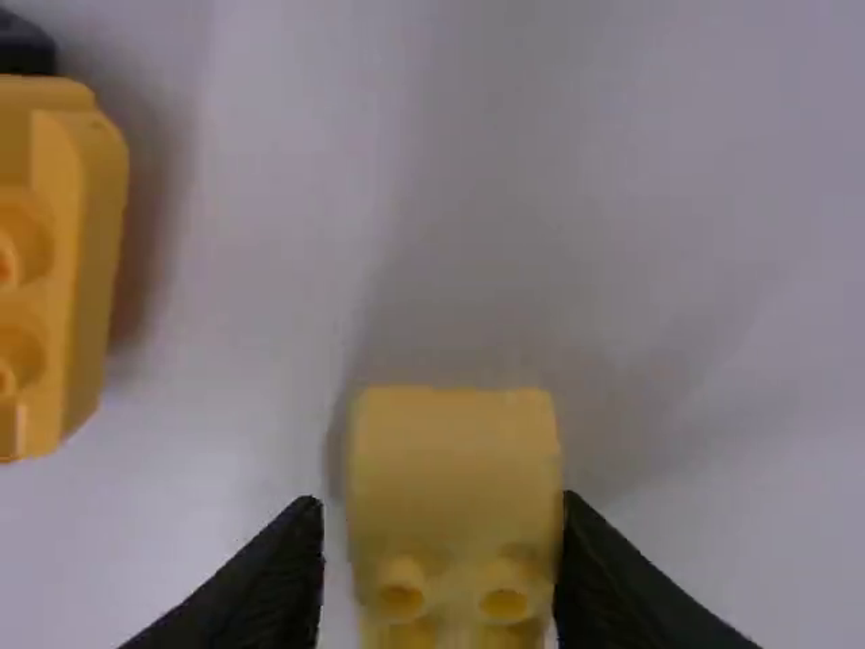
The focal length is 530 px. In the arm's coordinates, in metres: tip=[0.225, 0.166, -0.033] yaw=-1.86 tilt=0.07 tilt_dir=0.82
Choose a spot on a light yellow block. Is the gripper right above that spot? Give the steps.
Light yellow block: pixel (454, 503)
Spot straight below the gripper: (438, 525)
Gap right in the image ≈ 0.003 m
Gap up in the image ≈ 0.014 m
Image right, in the arm's axes = (cos(yaw), sin(yaw)) = (cos(-1.86), sin(-1.86)) = (-0.285, -0.958)
Image up, in the arm's axes = (-sin(yaw), cos(yaw)) = (0.958, -0.285)
Move = gap right × image right + gap up × image up = 0.003 × (-0.285, -0.958) + 0.014 × (0.958, -0.285) = (0.013, -0.007) m
New position = tip + move = (0.225, 0.166) + (0.013, -0.007) = (0.238, 0.159) m
Length of the move = √(0.013² + (-0.007)²) = 0.015 m
Lined up (within 0.02 m)? 0.015 < 0.02, so yes
